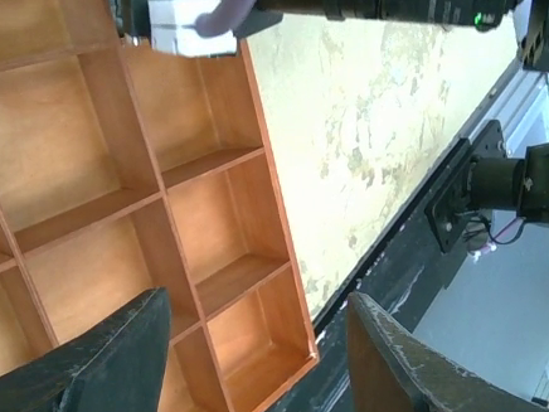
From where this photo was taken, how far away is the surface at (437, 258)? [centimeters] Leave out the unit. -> 62.7
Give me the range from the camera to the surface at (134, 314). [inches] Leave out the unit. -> 4.7
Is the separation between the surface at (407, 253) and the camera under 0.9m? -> Yes.
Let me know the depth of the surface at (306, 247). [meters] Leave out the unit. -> 0.470
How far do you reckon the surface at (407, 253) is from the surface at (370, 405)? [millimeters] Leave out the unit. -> 492
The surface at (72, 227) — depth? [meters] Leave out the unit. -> 0.288
